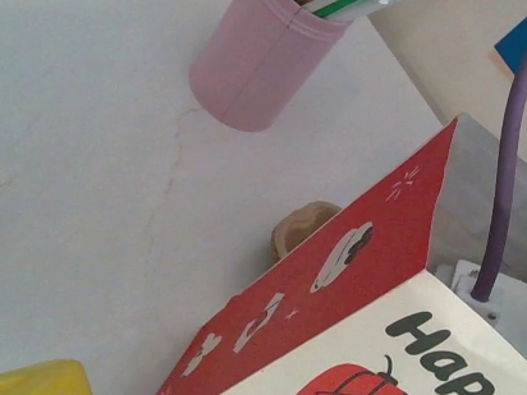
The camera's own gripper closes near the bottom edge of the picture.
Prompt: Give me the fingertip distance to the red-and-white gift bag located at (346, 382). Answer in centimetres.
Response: 10.4 centimetres

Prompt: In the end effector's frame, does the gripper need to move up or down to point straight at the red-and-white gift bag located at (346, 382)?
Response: down

